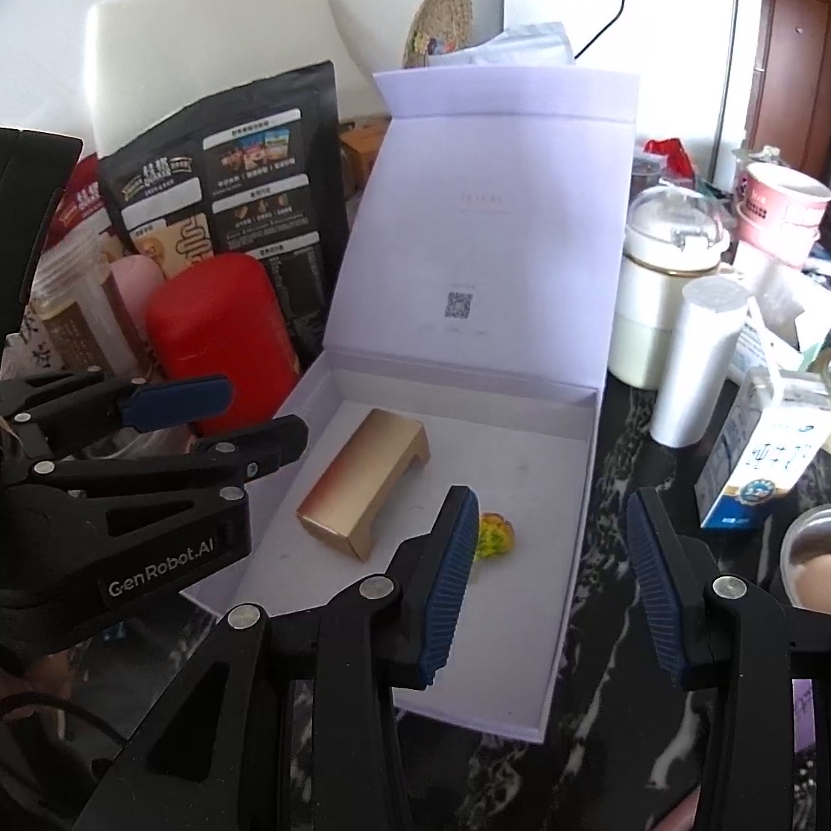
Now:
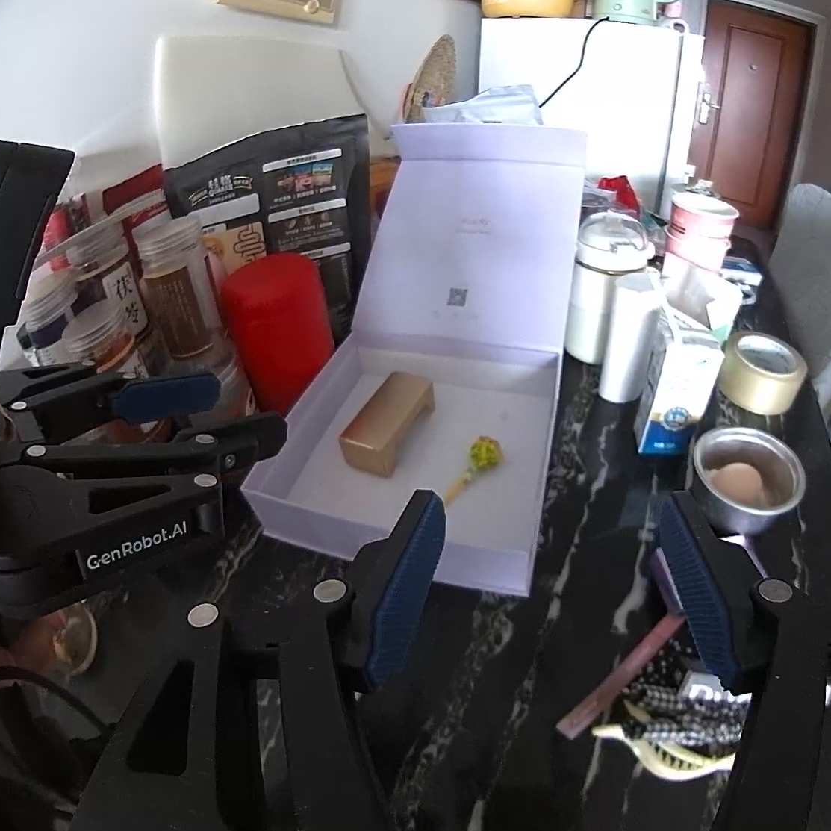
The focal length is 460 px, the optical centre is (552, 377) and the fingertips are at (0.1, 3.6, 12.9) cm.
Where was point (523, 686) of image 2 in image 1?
out of view
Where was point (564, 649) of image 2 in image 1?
[584, 809]
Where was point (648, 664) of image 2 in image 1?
[690, 827]
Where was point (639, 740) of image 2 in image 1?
out of view
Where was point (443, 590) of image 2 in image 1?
[433, 727]
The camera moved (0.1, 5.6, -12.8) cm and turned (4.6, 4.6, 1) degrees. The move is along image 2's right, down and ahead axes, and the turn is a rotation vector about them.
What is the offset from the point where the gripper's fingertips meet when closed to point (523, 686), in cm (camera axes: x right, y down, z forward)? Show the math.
Match in image 1: out of view, so can't triangulate
Depth by eye: about 24.9 cm
Right of the camera: about -1.9 cm
Down from the camera: about 20.0 cm
From the fingertips = (right, down, depth) - fingertips = (-1.9, 20.0, 24.9) - (0.1, 3.6, 12.9) = (-2.0, 16.4, 12.0) cm
Would closing now pinch that exact spot? no
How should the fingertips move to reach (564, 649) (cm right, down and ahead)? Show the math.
Match in image 1: (584, 809)
Lens distortion: too large to triangulate
Depth by eye: about 27.2 cm
Right of the camera: about 0.8 cm
Down from the camera: about 18.4 cm
From the fingertips = (right, down, depth) - fingertips = (0.8, 18.4, 27.2) - (0.1, 3.6, 12.9) = (0.7, 14.8, 14.3) cm
Would closing now pinch that exact spot? no
